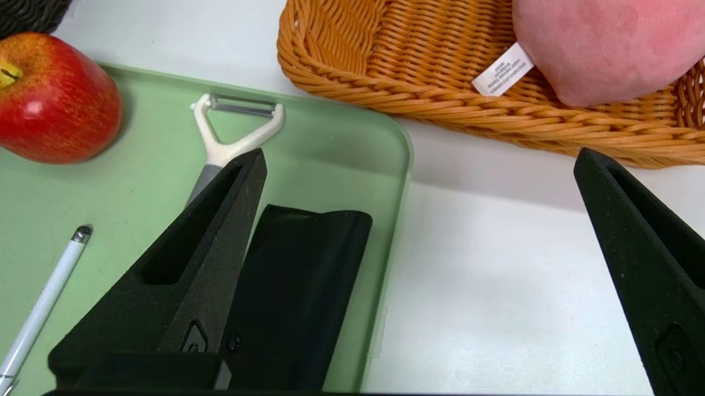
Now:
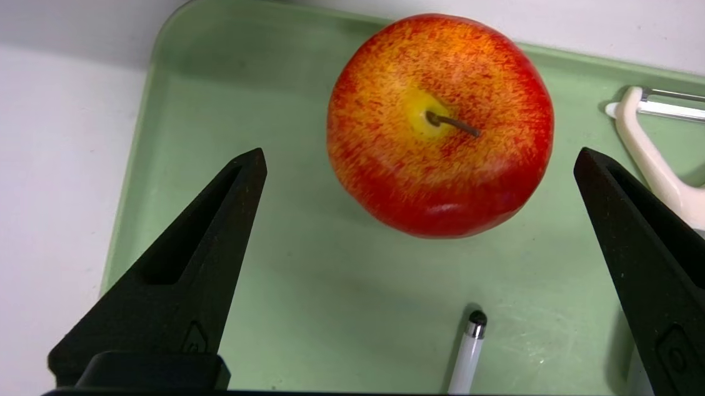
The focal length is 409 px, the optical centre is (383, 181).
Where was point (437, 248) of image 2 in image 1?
[73, 189]
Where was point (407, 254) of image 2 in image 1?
[52, 193]
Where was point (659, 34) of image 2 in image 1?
[235, 69]
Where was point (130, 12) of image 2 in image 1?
out of view
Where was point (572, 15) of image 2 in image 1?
[189, 59]
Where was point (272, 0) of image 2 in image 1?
hidden
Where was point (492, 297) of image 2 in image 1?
[102, 219]
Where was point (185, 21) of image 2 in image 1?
out of view
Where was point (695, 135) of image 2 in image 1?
[244, 120]
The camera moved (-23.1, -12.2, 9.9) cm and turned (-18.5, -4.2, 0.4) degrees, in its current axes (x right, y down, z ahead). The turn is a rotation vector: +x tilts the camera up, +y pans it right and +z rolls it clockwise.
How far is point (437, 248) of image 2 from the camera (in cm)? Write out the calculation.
Match in image 1: (73, 189)
Lens distortion: small
Corrected for the turn = (73, 189) rotated by (18.5, 4.2, -0.4) degrees = (105, 58)
Parallax in x = 105 − 437 = -332 px
Pixels from centre = 105 − 383 = -278 px
Depth = (focal length × move right − pixels from centre × move ahead) ÷ parallax = (409 × (-23.1) − (-278) × 9.9) ÷ (-332) = (-9447.9 − (-2752.2)) ÷ (-332) = -6695.7 ÷ (-332) = 20.2 cm
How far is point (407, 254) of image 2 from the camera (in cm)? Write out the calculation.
Match in image 1: (52, 193)
Lens distortion: small
Corrected for the turn = (52, 193) rotated by (18.5, 4.2, -0.4) degrees = (86, 63)
Parallax in x = 86 − 407 = -321 px
Pixels from centre = 86 − 383 = -297 px
Depth = (focal length × move right − pixels from centre × move ahead) ÷ parallax = (409 × (-23.1) − (-297) × 9.9) ÷ (-321) = (-9447.9 − (-2940.3)) ÷ (-321) = -6507.6 ÷ (-321) = 20.3 cm
